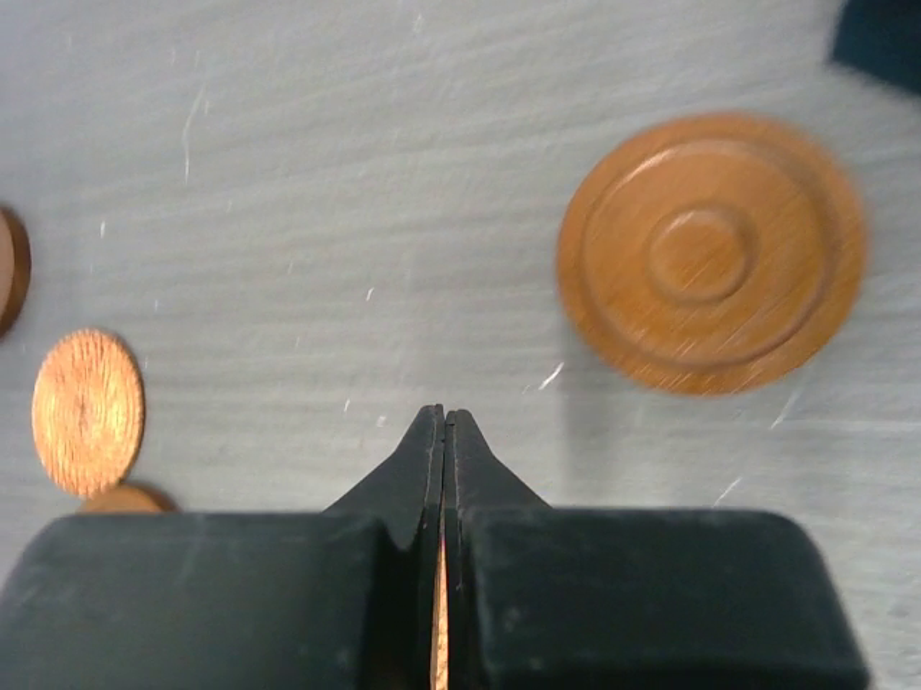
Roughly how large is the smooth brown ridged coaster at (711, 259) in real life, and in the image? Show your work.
Real size ≈ 10.6 cm
Endpoints: (711, 115), (711, 393)
Size in the image = 393 − 115 = 278 px
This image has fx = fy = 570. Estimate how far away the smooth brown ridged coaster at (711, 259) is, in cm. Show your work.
Depth = focal length × real size / size in the image = 570 × 10.6 / 278 = 21.7 cm
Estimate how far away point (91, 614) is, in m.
0.031
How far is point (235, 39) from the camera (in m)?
0.334
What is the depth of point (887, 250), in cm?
20.0
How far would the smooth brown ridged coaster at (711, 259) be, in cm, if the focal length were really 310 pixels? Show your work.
Depth = focal length × real size / size in the image = 310 × 10.6 / 278 = 11.8 cm
